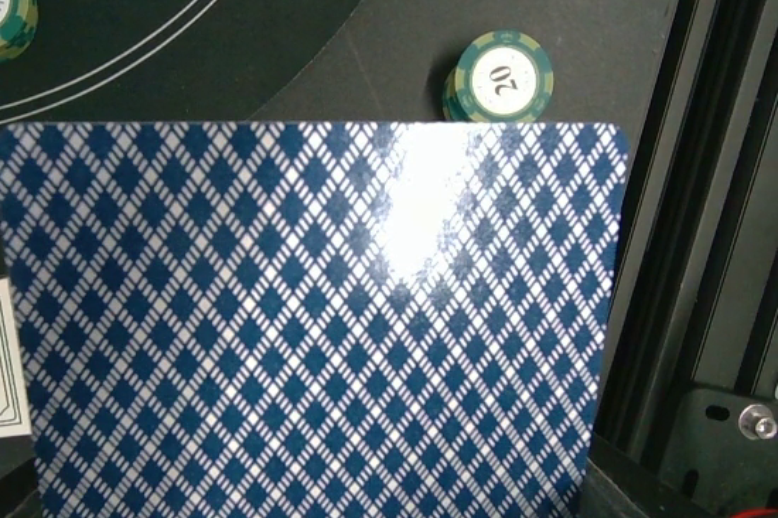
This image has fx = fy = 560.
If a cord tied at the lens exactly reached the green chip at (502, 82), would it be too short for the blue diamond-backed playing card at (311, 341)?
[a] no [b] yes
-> a
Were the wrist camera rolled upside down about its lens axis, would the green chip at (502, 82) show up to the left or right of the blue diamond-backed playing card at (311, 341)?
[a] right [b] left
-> b
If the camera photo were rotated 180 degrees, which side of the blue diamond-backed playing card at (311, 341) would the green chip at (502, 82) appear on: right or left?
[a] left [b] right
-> a
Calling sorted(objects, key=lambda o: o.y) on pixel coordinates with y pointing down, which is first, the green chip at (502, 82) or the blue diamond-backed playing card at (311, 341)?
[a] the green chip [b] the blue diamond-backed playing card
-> a
